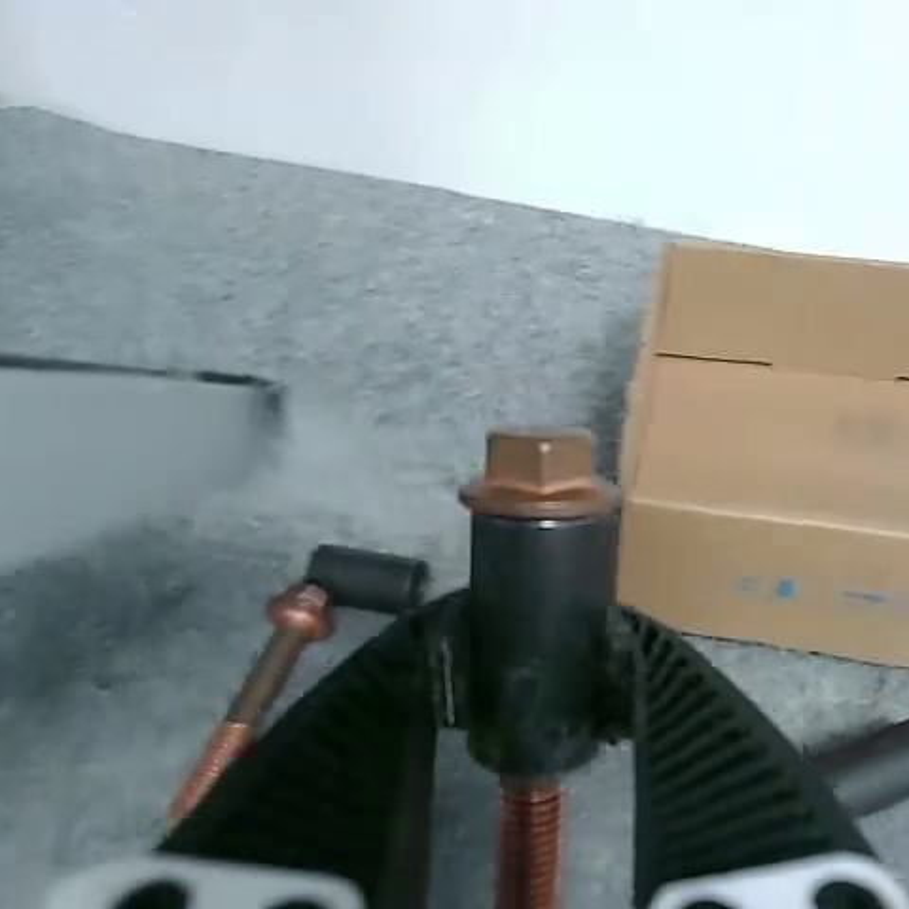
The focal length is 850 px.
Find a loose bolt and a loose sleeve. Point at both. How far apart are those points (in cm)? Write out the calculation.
Loose bolt: pixel (256, 690), depth: about 23.1 cm
Loose sleeve: pixel (368, 574), depth: about 25.5 cm
Difference across the image: about 3.7 cm
Depth difference = 25.5 - 23.1 = 2.4 cm
Straight-line distance = sqrt(difference across the image^2 + depth difference^2) = sqrt(3.7^2 + 2.4^2) = 4.4 cm
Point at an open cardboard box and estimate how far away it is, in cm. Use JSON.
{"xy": [864, 586], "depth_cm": 22.5}
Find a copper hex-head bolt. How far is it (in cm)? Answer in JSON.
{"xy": [544, 470], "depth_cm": 10.1}
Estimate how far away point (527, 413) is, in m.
0.341
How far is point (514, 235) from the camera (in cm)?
47.1
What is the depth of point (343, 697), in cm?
9.5
